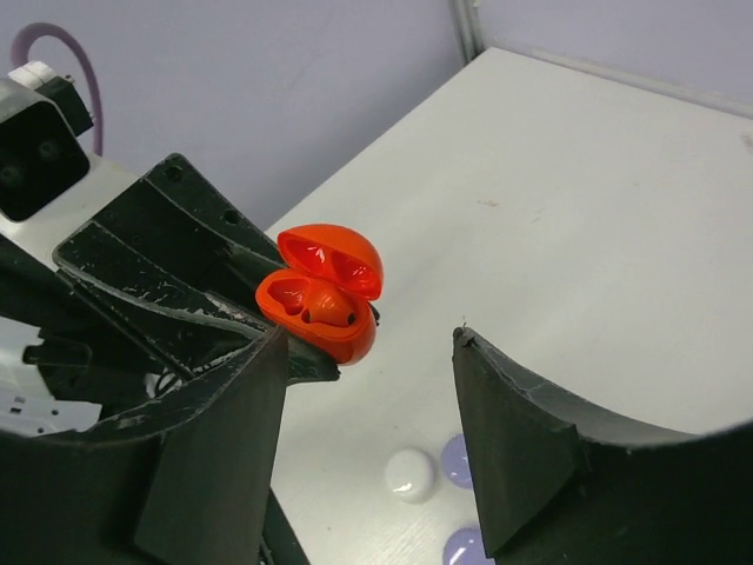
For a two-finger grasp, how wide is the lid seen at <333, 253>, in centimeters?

2.0 centimeters

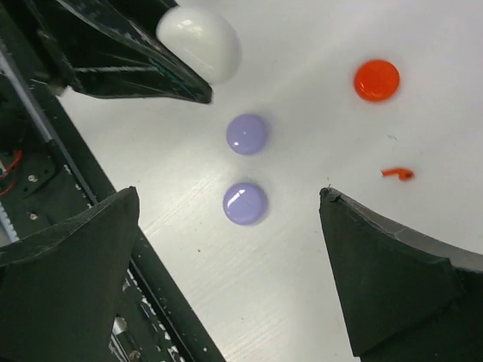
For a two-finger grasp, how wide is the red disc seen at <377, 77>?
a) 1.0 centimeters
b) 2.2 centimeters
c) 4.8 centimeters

c)

